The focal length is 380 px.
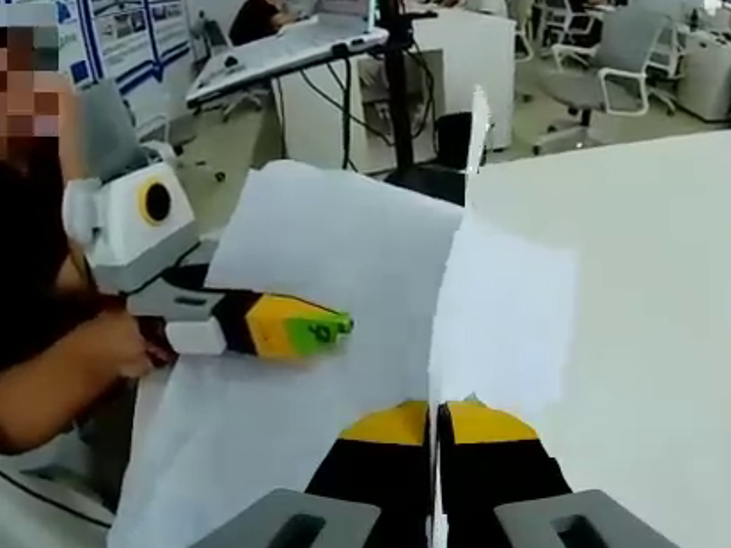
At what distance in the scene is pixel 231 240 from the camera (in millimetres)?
233

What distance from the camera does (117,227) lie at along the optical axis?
0.19m

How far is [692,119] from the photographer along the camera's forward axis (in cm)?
203.0

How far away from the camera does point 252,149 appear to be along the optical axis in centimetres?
245.7

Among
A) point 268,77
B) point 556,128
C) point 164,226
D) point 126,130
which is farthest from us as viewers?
point 556,128

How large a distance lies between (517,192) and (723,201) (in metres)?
0.27

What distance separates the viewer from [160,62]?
8.219 feet

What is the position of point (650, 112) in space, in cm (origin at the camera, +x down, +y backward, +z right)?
(-129.3, -216.5, 227.2)

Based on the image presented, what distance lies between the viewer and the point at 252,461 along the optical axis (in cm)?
20.1

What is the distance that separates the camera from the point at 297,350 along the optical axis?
179 mm

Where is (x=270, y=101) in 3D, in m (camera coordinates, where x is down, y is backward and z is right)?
(-1.597, -3.232, -0.968)

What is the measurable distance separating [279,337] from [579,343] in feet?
0.62

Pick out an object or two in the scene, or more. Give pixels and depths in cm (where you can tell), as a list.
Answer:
- dark shirt (2,231)
- stand (398,98): 64.0 cm
- tabletop (721,320): 19.1 cm

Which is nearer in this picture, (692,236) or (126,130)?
(692,236)

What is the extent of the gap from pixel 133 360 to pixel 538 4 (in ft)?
10.16

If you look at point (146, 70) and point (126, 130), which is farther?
point (146, 70)

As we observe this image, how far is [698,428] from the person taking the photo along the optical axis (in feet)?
0.48

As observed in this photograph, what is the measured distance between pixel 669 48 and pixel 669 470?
3.32 metres
